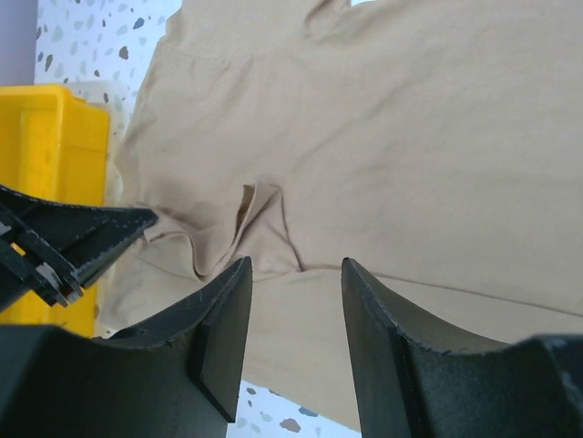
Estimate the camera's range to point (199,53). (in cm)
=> 35.7 centimetres
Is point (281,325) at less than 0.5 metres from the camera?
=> yes
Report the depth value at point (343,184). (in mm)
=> 284 millimetres
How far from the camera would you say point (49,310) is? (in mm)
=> 406 millimetres
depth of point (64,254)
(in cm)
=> 25.6 centimetres
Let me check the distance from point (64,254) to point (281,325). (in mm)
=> 178 millimetres
